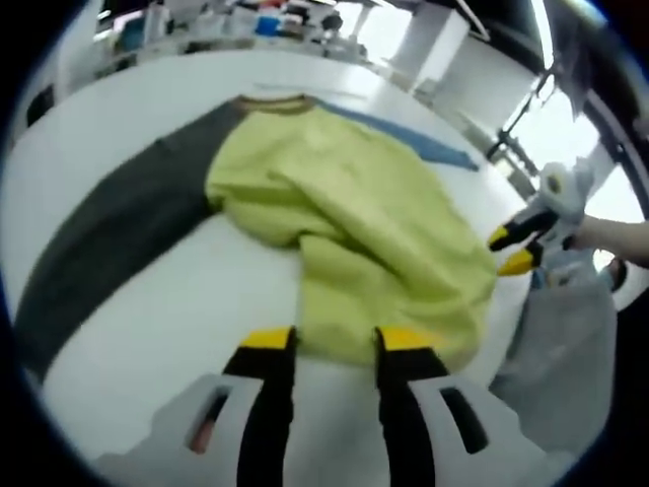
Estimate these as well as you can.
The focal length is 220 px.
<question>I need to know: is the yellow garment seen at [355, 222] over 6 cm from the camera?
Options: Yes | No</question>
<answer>Yes</answer>
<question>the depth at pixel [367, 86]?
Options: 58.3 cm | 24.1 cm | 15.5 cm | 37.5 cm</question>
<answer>58.3 cm</answer>
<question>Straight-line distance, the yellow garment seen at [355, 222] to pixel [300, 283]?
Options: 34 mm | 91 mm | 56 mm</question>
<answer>56 mm</answer>
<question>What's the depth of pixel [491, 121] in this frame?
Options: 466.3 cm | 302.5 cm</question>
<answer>302.5 cm</answer>
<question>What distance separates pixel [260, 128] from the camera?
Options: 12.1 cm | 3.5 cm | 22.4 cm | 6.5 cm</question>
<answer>22.4 cm</answer>
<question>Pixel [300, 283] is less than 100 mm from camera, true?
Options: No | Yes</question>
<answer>No</answer>
